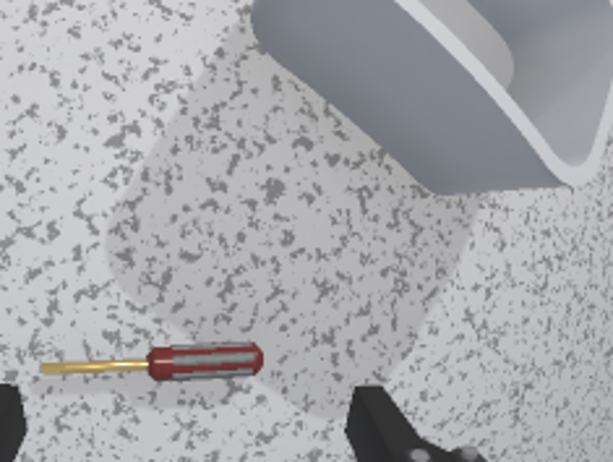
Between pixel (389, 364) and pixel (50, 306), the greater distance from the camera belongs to pixel (389, 364).
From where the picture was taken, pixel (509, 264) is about 0.25 m away.
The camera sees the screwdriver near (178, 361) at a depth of 0.17 m.
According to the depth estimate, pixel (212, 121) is 0.19 m from the camera.
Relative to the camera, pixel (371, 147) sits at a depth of 0.21 m.
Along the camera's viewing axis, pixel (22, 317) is 0.16 m out.
